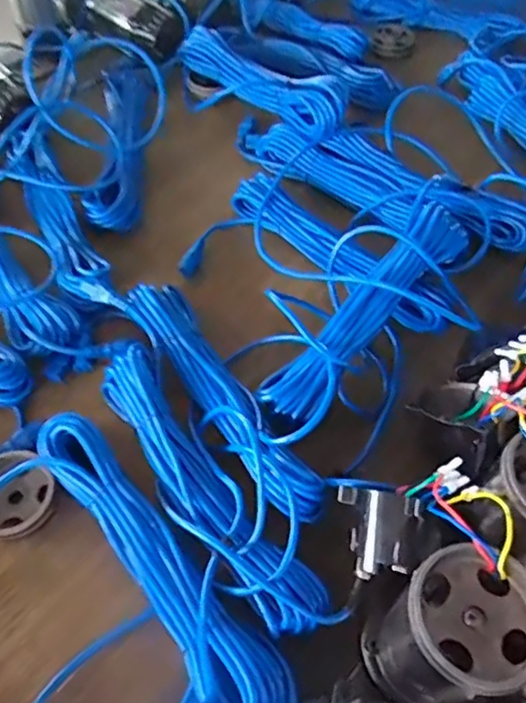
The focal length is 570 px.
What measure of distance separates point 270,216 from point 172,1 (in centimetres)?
52.8

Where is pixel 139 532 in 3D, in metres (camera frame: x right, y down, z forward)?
(-0.118, 0.174, 0.546)

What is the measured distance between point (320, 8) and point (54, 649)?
3.881ft

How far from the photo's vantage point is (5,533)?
56.7cm

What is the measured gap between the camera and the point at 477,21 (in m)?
1.086

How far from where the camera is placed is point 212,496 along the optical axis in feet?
1.864

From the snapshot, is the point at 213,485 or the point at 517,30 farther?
the point at 517,30

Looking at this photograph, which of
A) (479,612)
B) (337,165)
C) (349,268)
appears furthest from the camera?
(337,165)

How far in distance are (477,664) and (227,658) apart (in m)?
0.209

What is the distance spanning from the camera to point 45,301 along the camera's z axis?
709 millimetres

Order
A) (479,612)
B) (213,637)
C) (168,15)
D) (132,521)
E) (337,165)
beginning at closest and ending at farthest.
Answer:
(479,612)
(213,637)
(132,521)
(337,165)
(168,15)

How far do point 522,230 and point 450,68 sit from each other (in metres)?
0.412

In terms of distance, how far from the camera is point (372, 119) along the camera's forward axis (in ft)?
3.211

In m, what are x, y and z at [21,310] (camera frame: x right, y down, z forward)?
(-0.297, -0.050, 0.704)

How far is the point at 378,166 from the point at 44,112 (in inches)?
19.27

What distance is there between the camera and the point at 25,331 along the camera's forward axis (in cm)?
68.4

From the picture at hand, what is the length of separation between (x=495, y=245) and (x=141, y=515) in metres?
0.585

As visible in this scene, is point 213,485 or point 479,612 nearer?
point 479,612

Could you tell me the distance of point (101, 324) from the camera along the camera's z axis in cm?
76.7

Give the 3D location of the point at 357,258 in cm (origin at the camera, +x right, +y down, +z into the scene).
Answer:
(12.3, -12.0, 74.3)

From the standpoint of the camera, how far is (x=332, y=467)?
86.8cm

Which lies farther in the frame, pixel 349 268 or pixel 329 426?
pixel 329 426

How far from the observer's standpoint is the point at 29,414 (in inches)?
27.37
